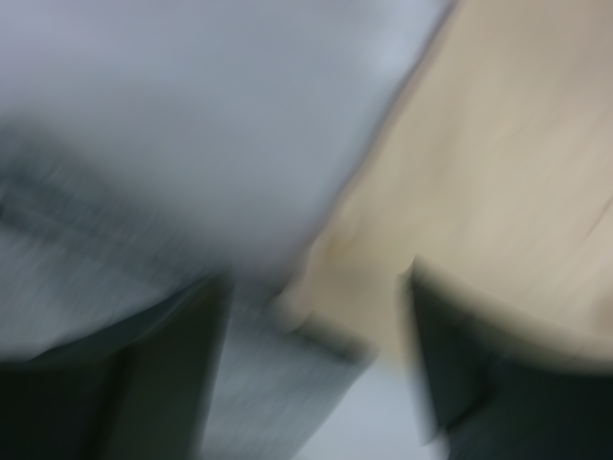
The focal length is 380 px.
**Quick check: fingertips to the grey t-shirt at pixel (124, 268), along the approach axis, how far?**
0.3 inches

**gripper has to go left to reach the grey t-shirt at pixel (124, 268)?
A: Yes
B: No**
A

